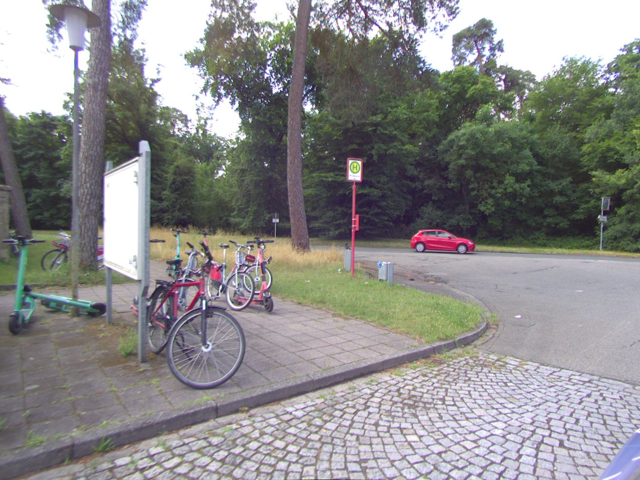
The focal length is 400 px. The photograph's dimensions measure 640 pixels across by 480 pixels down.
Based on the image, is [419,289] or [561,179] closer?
[419,289]

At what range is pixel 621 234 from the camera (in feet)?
104

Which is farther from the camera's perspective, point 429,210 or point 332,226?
point 429,210

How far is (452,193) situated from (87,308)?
138 feet

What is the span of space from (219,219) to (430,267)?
31.1 metres

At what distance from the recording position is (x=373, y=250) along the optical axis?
86.1 feet

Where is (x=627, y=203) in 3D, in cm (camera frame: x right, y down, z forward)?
(2587, -294, 3267)

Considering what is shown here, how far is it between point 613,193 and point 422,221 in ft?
53.2

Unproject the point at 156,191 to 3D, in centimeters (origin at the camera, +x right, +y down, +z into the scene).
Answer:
(-1727, -489, 4233)

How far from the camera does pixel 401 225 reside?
41613 millimetres

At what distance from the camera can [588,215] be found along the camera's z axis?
34.2 metres

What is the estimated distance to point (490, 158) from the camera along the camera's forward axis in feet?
117

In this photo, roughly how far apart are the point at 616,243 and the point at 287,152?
100 feet

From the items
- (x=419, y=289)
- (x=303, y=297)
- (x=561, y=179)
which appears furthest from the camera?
(x=561, y=179)

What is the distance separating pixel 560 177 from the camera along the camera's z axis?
3843cm

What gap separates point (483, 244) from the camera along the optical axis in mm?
36302

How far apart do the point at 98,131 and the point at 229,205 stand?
3640 centimetres

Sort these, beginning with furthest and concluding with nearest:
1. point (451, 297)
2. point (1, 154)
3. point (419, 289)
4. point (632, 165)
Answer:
1. point (632, 165)
2. point (1, 154)
3. point (419, 289)
4. point (451, 297)

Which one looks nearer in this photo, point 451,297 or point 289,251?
point 451,297

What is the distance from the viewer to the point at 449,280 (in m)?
14.0

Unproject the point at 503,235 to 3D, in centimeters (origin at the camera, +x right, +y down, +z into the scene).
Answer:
(2171, -54, 4642)

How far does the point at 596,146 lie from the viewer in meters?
32.8

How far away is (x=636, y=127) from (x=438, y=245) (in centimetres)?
1970
